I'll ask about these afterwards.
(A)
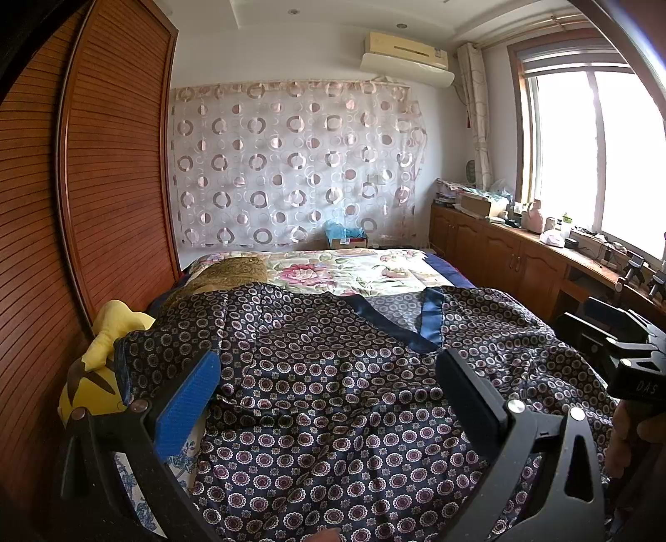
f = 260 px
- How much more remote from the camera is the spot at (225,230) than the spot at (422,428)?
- 1.83 meters
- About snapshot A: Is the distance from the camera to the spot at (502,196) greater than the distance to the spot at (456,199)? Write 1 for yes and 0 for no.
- 0
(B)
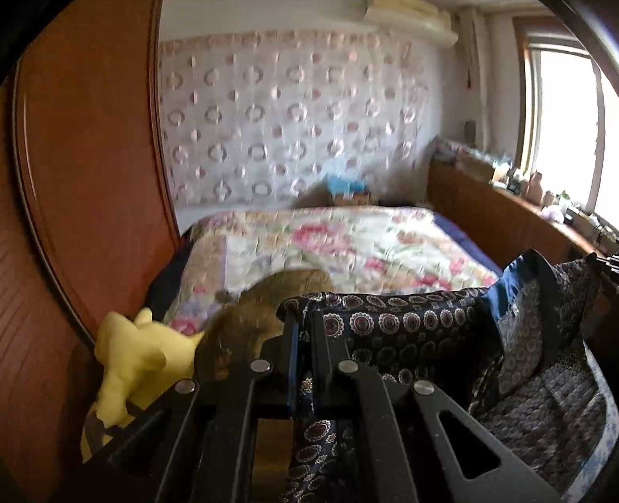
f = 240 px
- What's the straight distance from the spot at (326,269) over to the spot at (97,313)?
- 0.78 meters
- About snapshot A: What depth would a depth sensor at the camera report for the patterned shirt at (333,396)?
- 0.26 meters
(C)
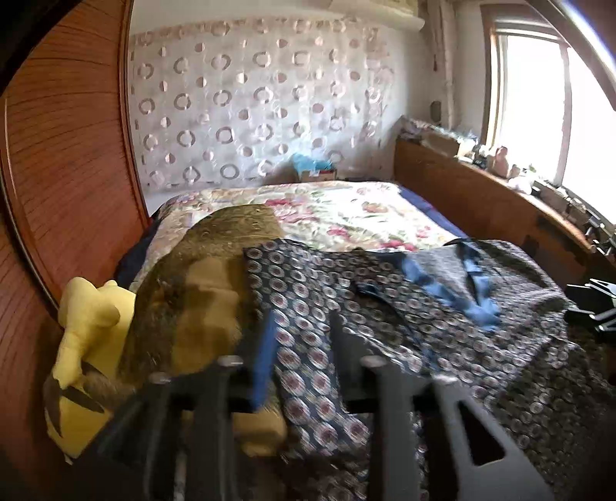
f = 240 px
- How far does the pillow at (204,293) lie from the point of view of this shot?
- 0.20 meters
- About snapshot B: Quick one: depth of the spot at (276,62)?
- 1.42 meters
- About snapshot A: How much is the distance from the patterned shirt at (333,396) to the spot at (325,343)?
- 0.10 meters
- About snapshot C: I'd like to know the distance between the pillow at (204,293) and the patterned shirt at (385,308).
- 0.19 meters
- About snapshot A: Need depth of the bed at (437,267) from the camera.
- 1.39 meters
